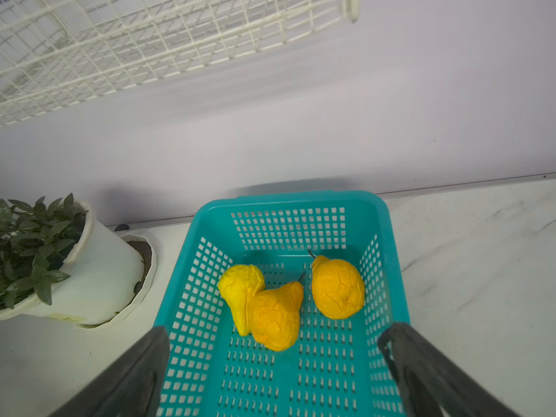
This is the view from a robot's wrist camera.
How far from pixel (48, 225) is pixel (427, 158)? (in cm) 55.0
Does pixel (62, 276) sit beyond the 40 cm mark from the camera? No.
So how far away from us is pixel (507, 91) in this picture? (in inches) 11.5
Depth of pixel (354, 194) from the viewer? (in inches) 11.7
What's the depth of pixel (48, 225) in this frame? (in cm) 30.0
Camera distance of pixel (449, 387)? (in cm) 6.5
